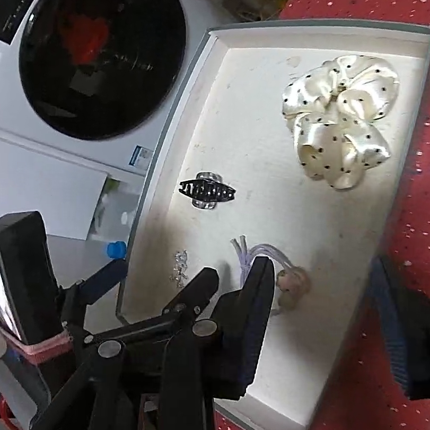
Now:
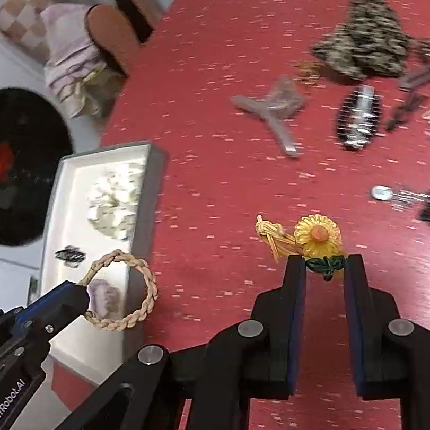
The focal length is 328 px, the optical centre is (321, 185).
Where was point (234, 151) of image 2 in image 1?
out of view
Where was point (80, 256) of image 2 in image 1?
[226, 193]
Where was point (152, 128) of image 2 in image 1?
[402, 13]
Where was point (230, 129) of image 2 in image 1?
out of view
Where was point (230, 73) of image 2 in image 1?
out of view
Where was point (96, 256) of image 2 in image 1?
[261, 201]
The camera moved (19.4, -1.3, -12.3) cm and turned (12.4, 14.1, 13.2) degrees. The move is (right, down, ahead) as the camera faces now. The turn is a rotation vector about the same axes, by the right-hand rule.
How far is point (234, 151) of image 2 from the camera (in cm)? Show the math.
In image 1: out of view, so can't triangulate
Estimated depth ≈ 33.1 cm
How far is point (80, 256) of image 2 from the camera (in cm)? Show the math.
In image 1: (226, 193)
Lens distortion: too large to triangulate
Estimated depth ≈ 33.6 cm
